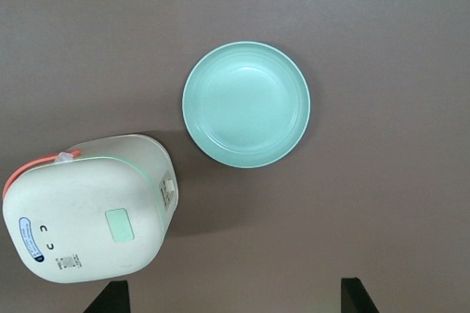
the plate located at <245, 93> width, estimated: 0.198 metres
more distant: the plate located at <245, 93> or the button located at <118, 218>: the plate
